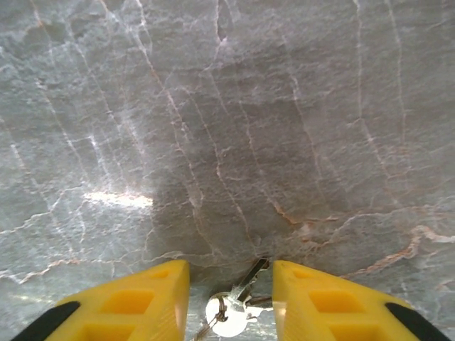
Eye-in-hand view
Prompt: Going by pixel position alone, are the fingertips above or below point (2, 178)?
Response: The fingertips appear below point (2, 178) in the 2D image.

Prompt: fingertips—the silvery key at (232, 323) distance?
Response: The silvery key at (232, 323) is 2.0 cm away.

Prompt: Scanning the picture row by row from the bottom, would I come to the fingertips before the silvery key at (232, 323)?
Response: No.

